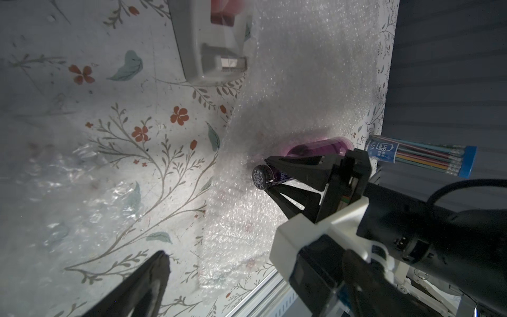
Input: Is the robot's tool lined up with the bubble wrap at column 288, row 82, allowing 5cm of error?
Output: No.
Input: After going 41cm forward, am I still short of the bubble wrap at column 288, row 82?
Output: No.
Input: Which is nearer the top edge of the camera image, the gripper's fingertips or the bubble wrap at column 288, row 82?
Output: The bubble wrap at column 288, row 82.
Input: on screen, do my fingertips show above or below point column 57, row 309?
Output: Above.
